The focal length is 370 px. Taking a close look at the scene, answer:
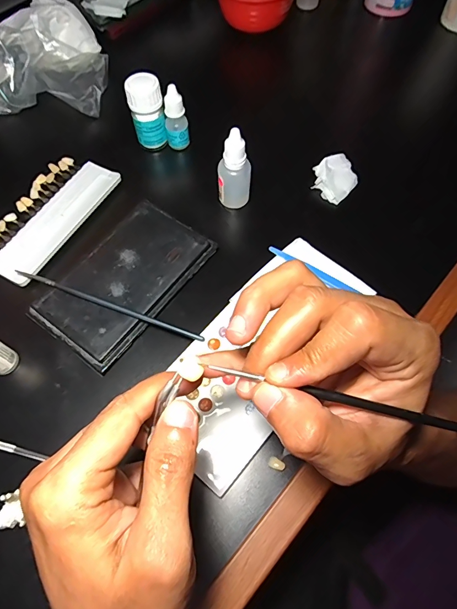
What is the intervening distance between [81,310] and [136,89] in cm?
21.9

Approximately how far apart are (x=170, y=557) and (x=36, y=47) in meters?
0.533

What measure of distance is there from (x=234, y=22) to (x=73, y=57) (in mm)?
205

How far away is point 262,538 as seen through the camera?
0.247m

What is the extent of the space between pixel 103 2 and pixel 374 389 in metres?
0.570

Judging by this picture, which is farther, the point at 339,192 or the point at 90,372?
the point at 339,192

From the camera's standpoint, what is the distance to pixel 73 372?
30.3 cm

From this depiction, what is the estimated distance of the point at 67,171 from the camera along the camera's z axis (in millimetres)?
401

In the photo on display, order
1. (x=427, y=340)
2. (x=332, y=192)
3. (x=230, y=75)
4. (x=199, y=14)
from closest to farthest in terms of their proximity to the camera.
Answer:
(x=427, y=340) → (x=332, y=192) → (x=199, y=14) → (x=230, y=75)

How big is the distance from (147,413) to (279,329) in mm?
72

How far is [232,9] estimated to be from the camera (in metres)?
0.474

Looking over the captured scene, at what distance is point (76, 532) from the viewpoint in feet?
0.467

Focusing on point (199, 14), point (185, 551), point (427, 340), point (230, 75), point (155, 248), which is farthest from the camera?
point (230, 75)

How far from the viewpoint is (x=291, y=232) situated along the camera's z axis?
805mm

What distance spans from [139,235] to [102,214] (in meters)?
0.059

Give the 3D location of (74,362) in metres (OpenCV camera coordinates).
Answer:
(-0.129, 0.049, 0.307)

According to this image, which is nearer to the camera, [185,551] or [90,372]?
[185,551]

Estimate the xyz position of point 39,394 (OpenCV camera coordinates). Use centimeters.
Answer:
(-15.2, 7.3, 29.4)

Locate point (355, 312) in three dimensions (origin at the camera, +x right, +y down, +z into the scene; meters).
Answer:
(0.050, 0.004, 0.150)

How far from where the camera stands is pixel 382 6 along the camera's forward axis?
51.5cm

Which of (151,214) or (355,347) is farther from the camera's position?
(151,214)

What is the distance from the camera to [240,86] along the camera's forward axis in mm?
647

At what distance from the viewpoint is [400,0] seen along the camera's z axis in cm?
50.0
